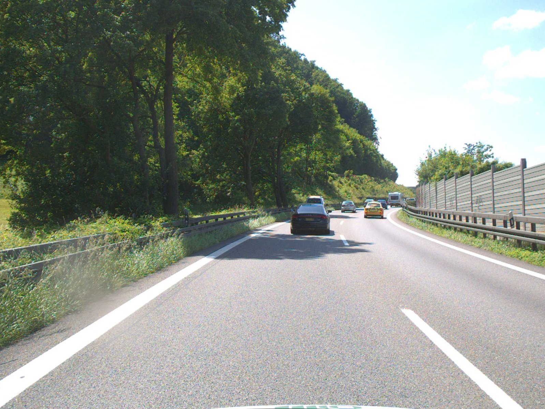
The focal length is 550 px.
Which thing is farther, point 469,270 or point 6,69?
point 6,69

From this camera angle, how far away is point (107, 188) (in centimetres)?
2379

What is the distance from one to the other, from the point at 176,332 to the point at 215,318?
2.48 ft

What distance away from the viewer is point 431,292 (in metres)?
9.61

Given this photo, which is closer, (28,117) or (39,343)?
(39,343)

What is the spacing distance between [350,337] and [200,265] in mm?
7196

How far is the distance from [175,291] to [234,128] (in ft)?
118

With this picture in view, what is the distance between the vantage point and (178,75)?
1053 inches

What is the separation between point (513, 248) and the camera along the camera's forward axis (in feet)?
57.4

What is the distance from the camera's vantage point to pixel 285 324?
6.91m

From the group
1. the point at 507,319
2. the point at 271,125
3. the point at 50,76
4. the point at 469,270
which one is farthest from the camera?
the point at 271,125

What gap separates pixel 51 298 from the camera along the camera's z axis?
7.19 m

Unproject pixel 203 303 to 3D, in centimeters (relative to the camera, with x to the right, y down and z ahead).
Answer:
(-101, 138, 809)

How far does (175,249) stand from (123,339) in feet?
25.6

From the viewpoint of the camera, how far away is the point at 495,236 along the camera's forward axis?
21.1 metres

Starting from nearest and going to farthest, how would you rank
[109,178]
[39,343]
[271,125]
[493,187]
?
[39,343], [109,178], [493,187], [271,125]

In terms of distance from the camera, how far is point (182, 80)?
1211 inches

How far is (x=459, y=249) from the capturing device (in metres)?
18.7

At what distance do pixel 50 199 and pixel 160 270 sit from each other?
37.6 feet

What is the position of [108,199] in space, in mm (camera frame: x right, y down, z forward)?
(-6402, -191, 21716)

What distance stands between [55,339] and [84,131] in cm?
2106

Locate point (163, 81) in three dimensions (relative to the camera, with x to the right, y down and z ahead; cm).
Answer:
(-499, -538, 2534)

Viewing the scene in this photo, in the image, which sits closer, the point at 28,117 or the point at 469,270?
the point at 469,270
